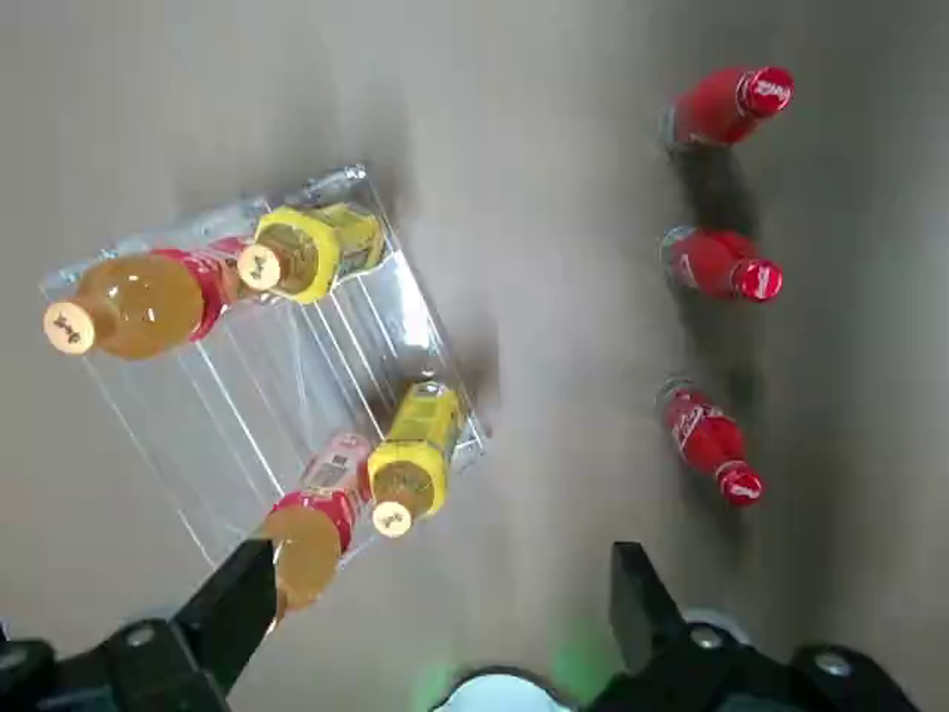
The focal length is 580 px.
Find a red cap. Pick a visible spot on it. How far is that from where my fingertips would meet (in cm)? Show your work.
Where the fingertips would meet: at (446, 551), depth ≈ 15.6 cm
Red cap: at (765, 89), depth ≈ 34.3 cm
Forward = object depth - fingertip depth = 34.3 - 15.6 = 18.7 cm
Right of the fingertips ≈ 18.2 cm
Down from the fingertips ≈ -21.6 cm
Distance = √(forward² + right² + down²) = √(18.7² + 18.2² + (-21.6)²) = 33.9 cm
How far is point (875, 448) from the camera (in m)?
0.587
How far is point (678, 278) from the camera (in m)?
0.541
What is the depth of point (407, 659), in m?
0.723
